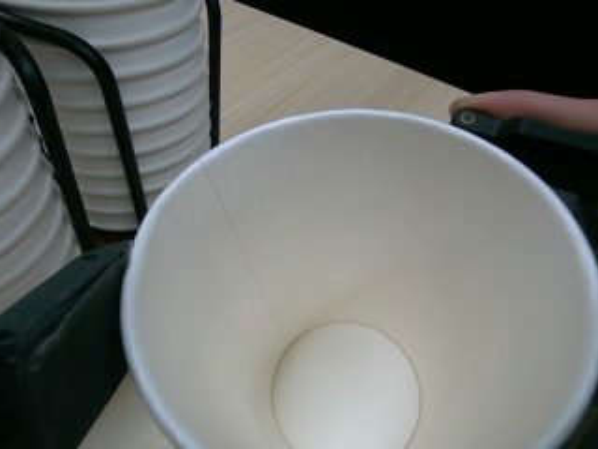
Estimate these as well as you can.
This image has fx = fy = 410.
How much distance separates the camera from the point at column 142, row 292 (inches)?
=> 2.8 in
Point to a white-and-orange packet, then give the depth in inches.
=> not in view
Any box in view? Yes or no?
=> no
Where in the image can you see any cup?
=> column 357, row 281
